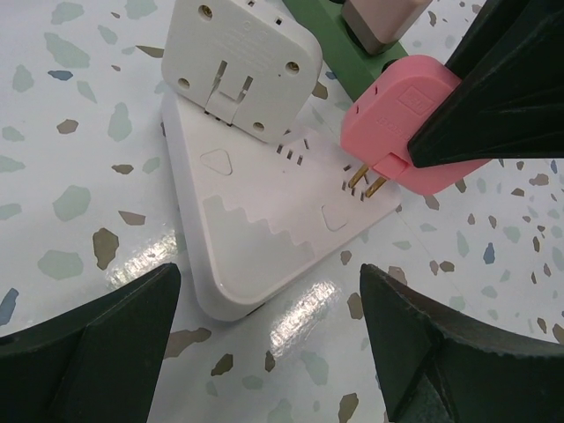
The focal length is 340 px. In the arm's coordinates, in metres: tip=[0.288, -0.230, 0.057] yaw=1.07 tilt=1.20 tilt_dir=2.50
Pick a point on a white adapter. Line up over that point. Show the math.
White adapter: at (238, 62)
Where the gripper would land: (268, 271)
Offset right in the picture ≈ -0.023 m
Offset up in the picture ≈ 0.083 m
Picture right, in the arm's axes = (cos(yaw), sin(yaw)) = (cos(1.07), sin(1.07)) = (0.480, 0.877)
Picture up, in the arm's axes = (-sin(yaw), cos(yaw)) = (-0.877, 0.480)
Move = offset right * picture right + offset up * picture up = -0.023 * (0.480, 0.877) + 0.083 * (-0.877, 0.480) = (-0.084, 0.020) m
New position = tip + move = (0.288, -0.230) + (-0.084, 0.020) = (0.204, -0.210) m
Distance to move = sqrt((-0.084)^2 + 0.020^2) = 0.086 m
Lined up before moving (within 0.02 m)? 0.086 >= 0.02, so no
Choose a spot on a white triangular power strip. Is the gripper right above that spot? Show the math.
White triangular power strip: at (256, 220)
Where the gripper would land: (268, 271)
Offset right in the picture ≈ -0.006 m
Offset up in the picture ≈ 0.023 m
Picture right, in the arm's axes = (cos(yaw), sin(yaw)) = (cos(1.07), sin(1.07)) = (0.480, 0.877)
Picture up, in the arm's axes = (-sin(yaw), cos(yaw)) = (-0.877, 0.480)
Move = offset right * picture right + offset up * picture up = -0.006 * (0.480, 0.877) + 0.023 * (-0.877, 0.480) = (-0.023, 0.006) m
New position = tip + move = (0.288, -0.230) + (-0.023, 0.006) = (0.265, -0.224) m
Distance to move = sqrt((-0.023)^2 + 0.006^2) = 0.024 m
Lined up (within 0.02 m)? 0.024 >= 0.02, so no
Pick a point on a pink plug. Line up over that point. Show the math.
Pink plug: at (405, 119)
Where the gripper would land: (268, 271)
Offset right in the picture ≈ 0.049 m
Offset up in the picture ≈ 0.062 m
Picture right, in the arm's axes = (cos(yaw), sin(yaw)) = (cos(1.07), sin(1.07)) = (0.480, 0.877)
Picture up, in the arm's axes = (-sin(yaw), cos(yaw)) = (-0.877, 0.480)
Move = offset right * picture right + offset up * picture up = 0.049 * (0.480, 0.877) + 0.062 * (-0.877, 0.480) = (-0.031, 0.073) m
New position = tip + move = (0.288, -0.230) + (-0.031, 0.073) = (0.257, -0.157) m
Distance to move = sqrt((-0.031)^2 + 0.073^2) = 0.079 m
Lined up before moving (within 0.02 m)? 0.079 >= 0.02, so no
